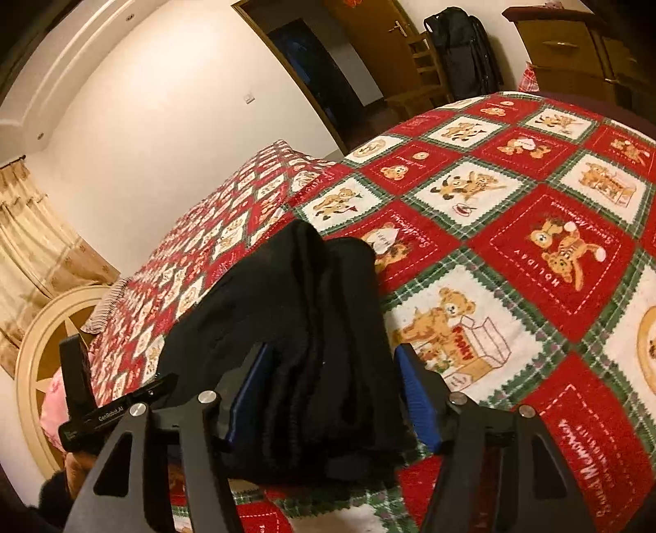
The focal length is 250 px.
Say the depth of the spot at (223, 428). Close to 0.063 meters.
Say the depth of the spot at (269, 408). Close to 0.095 meters.
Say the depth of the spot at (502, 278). Close to 0.122 meters.
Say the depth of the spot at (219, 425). Close to 0.064 meters.
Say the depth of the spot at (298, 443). Close to 0.086 meters.
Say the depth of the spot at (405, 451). Close to 0.089 meters.
